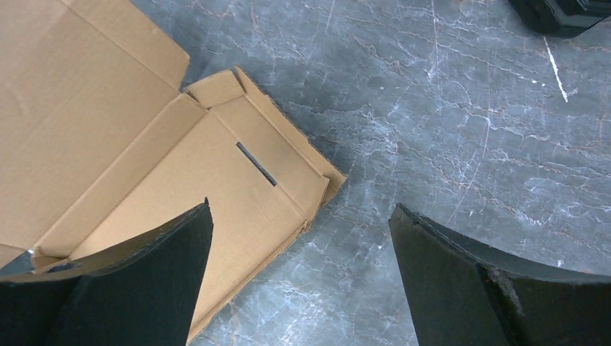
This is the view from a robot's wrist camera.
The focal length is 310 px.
fingertips to the brown corrugated-cardboard box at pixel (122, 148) - 18 cm.
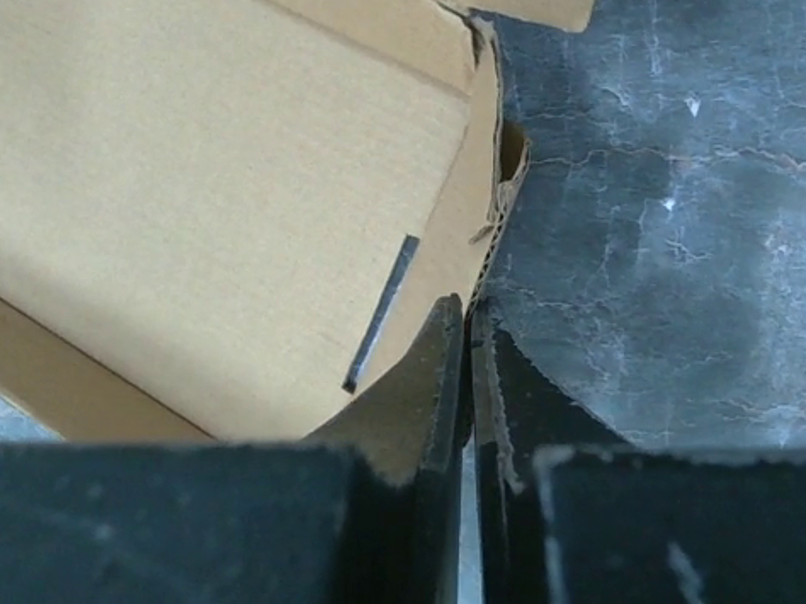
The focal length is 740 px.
fingertips to the brown corrugated-cardboard box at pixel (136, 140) - 13 cm.
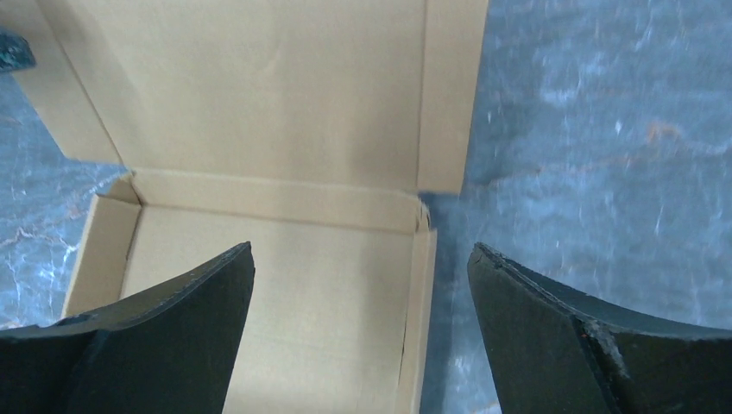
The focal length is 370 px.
fingertips to the lid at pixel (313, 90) - 8 cm.
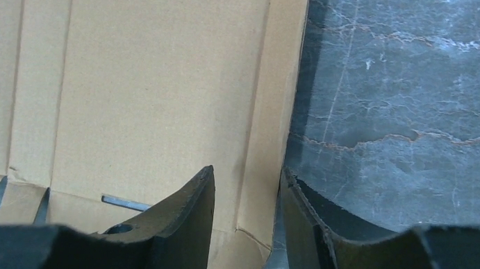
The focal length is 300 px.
fingertips to the brown corrugated-cardboard box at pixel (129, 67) - 10 cm.
